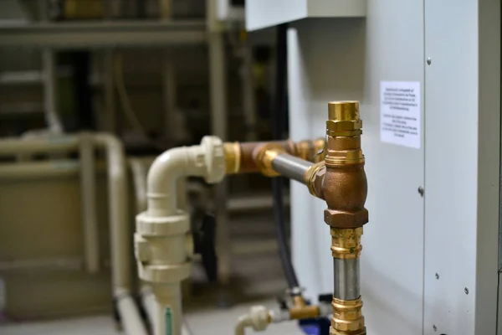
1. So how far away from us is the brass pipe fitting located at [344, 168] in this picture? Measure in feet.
It's about 4.5 feet away.
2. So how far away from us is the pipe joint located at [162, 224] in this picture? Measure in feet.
It's about 5.5 feet away.
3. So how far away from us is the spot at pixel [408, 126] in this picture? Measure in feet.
It's about 4.9 feet away.
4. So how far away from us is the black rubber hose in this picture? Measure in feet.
It's about 6.3 feet away.
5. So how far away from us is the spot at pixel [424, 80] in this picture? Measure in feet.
It's about 4.7 feet away.
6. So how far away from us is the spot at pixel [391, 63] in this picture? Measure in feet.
It's about 5.0 feet away.
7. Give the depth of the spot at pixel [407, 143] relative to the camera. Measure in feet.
The spot at pixel [407, 143] sits about 4.9 feet away.
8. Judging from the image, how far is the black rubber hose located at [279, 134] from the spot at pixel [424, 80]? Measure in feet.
Estimated: 1.7 feet.
